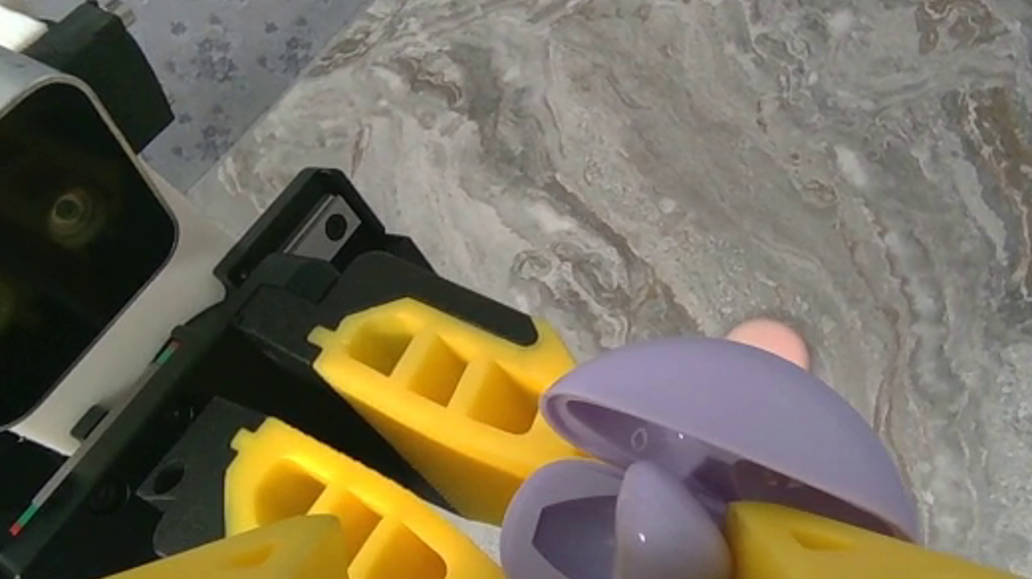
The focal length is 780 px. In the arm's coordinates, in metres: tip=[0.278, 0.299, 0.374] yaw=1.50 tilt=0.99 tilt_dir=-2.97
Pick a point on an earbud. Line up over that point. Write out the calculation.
Earbud: at (671, 562)
Where the gripper would land: (549, 550)
Gap right in the image ≈ 0.016 m
Gap up in the image ≈ -0.003 m
Image right, in the arm's axes = (cos(yaw), sin(yaw)) = (cos(1.50), sin(1.50)) = (0.071, 0.997)
Image up, in the arm's axes = (-sin(yaw), cos(yaw)) = (-0.997, 0.071)
Move = gap right * image right + gap up * image up = 0.016 * (0.071, 0.997) + (-0.003) * (-0.997, 0.071) = (0.004, 0.016) m
Goal = tip + move = (0.278, 0.299) + (0.004, 0.016) = (0.282, 0.315) m
Distance to move = sqrt(0.004^2 + 0.016^2) = 0.016 m
Lined up before moving (within 0.02 m)? 0.016 < 0.02, so yes
